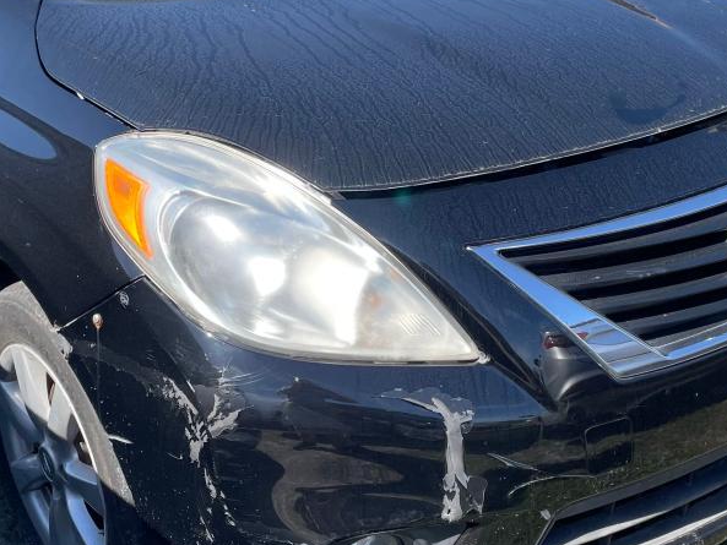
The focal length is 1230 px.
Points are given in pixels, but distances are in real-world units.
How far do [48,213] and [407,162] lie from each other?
654mm

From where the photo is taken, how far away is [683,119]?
217 centimetres

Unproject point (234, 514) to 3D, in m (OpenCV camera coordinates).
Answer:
(-0.20, 0.38, 1.93)

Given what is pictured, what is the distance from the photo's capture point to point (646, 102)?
2184 mm

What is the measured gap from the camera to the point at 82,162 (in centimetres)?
212

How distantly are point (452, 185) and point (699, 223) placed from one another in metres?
0.43

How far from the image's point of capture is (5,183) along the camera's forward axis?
2.28 meters

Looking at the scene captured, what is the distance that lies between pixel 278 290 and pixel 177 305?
162 millimetres

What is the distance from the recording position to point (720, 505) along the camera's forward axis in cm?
219

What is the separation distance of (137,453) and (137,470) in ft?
0.12

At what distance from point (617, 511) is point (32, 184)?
1.17 metres

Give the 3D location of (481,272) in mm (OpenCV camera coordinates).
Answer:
(181, 0, 1900)

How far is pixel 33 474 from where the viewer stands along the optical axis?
260 centimetres

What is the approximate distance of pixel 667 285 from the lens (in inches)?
79.0

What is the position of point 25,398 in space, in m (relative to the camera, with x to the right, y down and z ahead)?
(-0.69, 0.26, 2.51)

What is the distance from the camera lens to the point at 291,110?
2085mm

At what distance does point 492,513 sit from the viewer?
1909 mm

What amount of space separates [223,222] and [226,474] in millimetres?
393
